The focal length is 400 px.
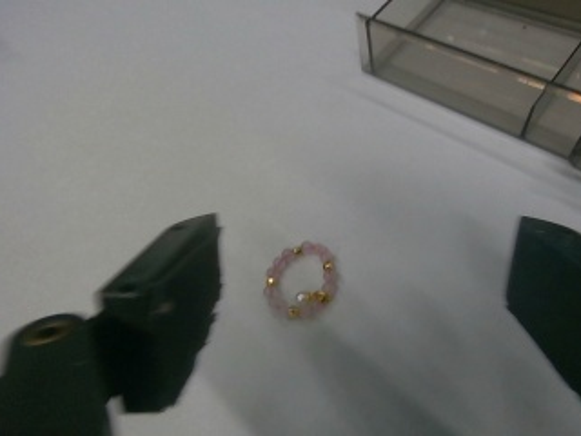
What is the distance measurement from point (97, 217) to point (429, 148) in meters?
0.14

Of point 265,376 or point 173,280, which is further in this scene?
point 265,376

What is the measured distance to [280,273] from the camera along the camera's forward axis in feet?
0.47

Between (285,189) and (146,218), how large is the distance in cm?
6.0

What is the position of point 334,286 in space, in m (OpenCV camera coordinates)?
(0.016, 0.024, 0.136)

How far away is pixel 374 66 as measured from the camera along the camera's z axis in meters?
0.18

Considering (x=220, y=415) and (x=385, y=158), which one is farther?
(x=385, y=158)

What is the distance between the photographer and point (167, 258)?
7.3 cm

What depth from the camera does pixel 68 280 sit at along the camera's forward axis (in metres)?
0.16

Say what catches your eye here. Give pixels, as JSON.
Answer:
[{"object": "bead ring", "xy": [300, 280]}]

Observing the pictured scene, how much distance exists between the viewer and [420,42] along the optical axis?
146mm

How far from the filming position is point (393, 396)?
114 mm

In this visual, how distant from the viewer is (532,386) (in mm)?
107

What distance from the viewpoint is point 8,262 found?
175 millimetres

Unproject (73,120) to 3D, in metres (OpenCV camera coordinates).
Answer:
(-0.112, -0.051, 0.215)

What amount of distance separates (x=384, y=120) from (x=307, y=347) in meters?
0.10

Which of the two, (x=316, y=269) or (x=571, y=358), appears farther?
(x=316, y=269)

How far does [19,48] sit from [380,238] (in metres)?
0.27
